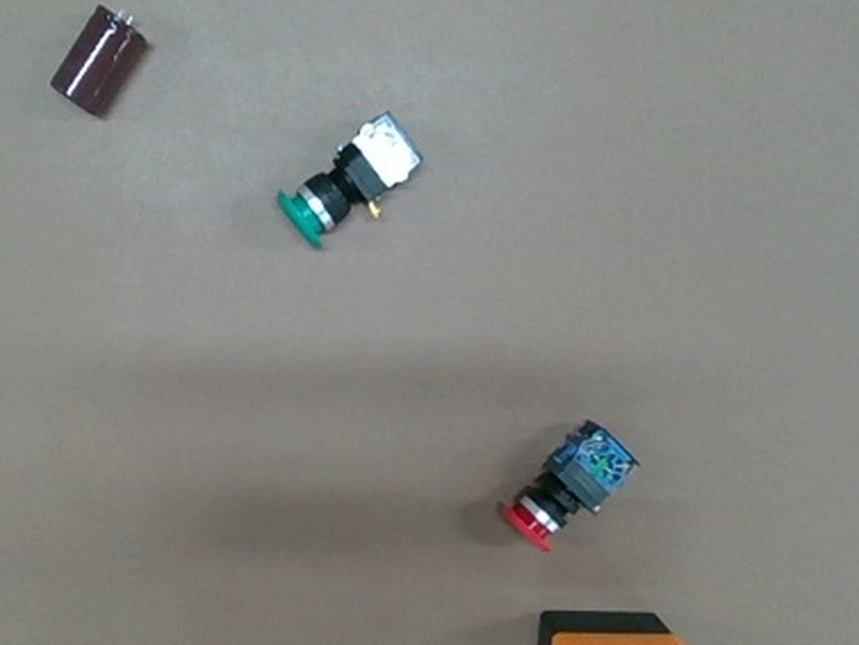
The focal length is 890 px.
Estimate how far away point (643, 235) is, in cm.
51.4
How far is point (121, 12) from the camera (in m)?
0.49
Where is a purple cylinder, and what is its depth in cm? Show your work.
Position in the image: (110, 46)
Edges: (74, 100), (127, 18)
Size in pixels = sqrt((127 - 74)^2 + (100 - 18)^2) = 98 px
Physical size: about 5.2 cm
Depth = focal length * physical size / size in pixels = 890 * 5.2 / 98 = 47.2 cm
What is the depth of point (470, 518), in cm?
55.0
